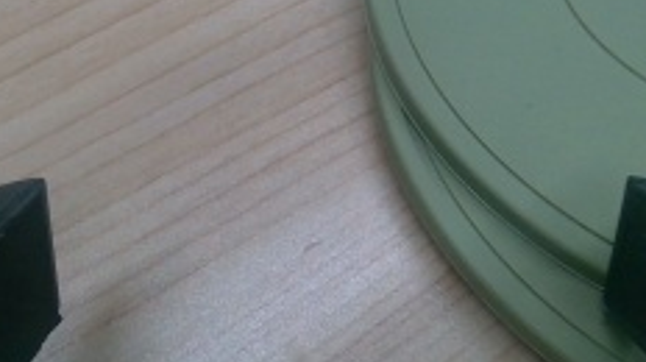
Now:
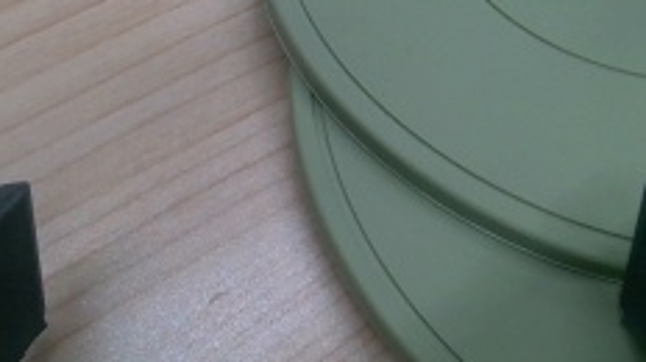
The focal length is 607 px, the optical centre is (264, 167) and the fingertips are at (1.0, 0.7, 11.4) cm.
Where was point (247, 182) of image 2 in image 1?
[333, 145]
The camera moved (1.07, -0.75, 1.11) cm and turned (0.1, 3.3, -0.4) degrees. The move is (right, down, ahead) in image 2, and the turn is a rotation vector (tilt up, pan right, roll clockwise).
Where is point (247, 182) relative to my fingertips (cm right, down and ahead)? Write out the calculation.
Match in image 1: (333, 145)
Lens distortion: small
Without the rotation = (333, 145) rotated by (-0.1, -3.3, 0.4) degrees = (298, 147)
Shift in x = 298 - 247 = 51 px
Pixels from centre = 298 - 264 = 34 px
Depth = (focal length * move right - pixels from centre * move ahead) / shift = (607 * 1.07 - 34 * 1.11) / 51 = (649.49 - 37.74) / 51 = 611.75 / 51 = 12.0 cm
Right of the camera = (x - centre x) * depth / focal length = (247 - 264) * 12.0 / 607 = -0.3 cm
Down from the camera = (y - centre y) * depth / focal length = (182 - 167) * 12.0 / 607 = 0.3 cm
Offset = (right, down, depth) - fingertips = (-0.3, 0.3, 12.0) - (1.0, 0.7, 11.4) = (-1.3, -0.4, 0.6) cm
Between the fingers? maybe
